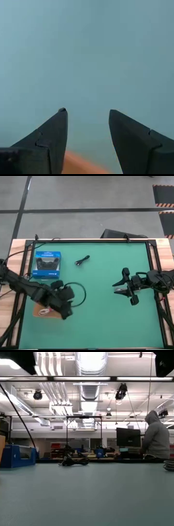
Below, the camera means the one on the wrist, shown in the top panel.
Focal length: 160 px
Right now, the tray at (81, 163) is 206 millimeters from the gripper tips.
